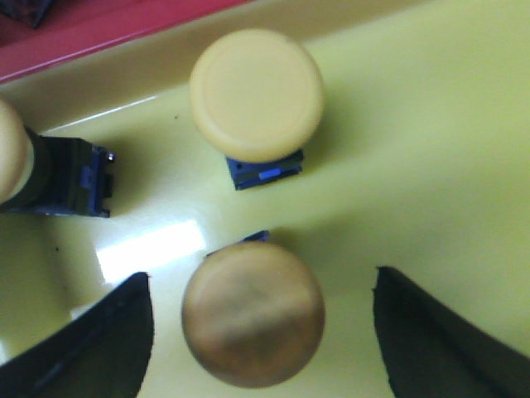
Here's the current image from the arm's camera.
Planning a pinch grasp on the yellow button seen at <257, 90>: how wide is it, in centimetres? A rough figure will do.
4 cm
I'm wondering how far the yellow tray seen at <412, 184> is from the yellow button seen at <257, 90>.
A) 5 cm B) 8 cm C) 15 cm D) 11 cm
D
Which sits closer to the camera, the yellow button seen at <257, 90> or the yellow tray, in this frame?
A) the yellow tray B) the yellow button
B
